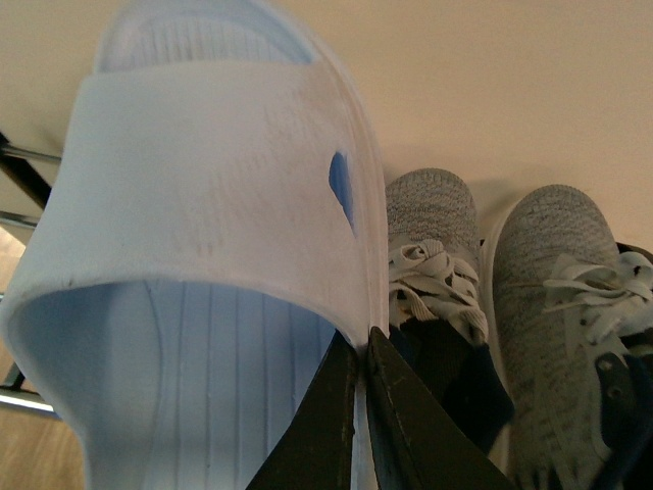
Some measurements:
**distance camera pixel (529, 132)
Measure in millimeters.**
273mm.

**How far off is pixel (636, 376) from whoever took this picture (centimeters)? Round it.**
Somewhere near 17cm.

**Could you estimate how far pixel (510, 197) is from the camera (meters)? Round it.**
Estimated at 0.33m.

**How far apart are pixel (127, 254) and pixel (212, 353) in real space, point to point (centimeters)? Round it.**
About 7cm.

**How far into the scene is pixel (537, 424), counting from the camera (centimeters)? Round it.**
The camera is 20cm from pixel (537, 424).

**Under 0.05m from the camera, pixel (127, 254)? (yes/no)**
No.

